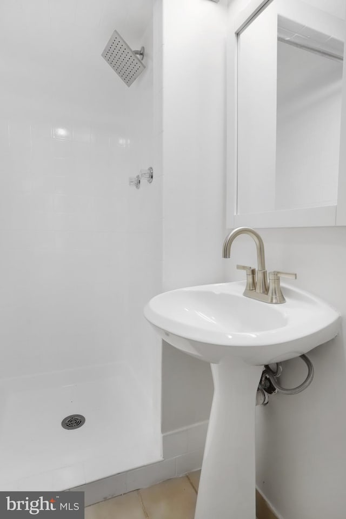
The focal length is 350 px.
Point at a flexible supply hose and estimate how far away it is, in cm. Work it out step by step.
Location: (292, 390)
Edges: (262, 377), (313, 374)
Size in the image = √((313 - 262)² + (377 - 374)²) = 51 px
Actual size ≈ 12.8 cm
Depth = focal length · actual size / size in the image = 350 · 12.8 / 51 = 87.8 cm
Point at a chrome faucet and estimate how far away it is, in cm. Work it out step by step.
Location: (260, 274)
Edges: (234, 229), (277, 303)
Size in the image = √((277 - 234)² + (303 - 229)²) = 86 px
Actual size ≈ 23.2 cm
Depth = focal length · actual size / size in the image = 350 · 23.2 / 86 = 94.4 cm
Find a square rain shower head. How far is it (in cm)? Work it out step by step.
Location: (122, 59)
Edges: (110, 38), (135, 79)
Size in the image = √((135 - 110)² + (79 - 38)²) = 48 px
Actual size ≈ 18.5 cm
Depth = focal length · actual size / size in the image = 350 · 18.5 / 48 = 134.9 cm
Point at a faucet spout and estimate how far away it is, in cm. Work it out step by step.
Location: (255, 239)
Edges: (227, 235), (264, 253)
Size in the image = √((264 - 227)² + (253 - 235)²) = 41 px
Actual size ≈ 10.8 cm
Depth = focal length · actual size / size in the image = 350 · 10.8 / 41 = 92.2 cm
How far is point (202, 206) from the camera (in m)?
1.159
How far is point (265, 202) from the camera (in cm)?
103.7
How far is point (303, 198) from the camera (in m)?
0.904
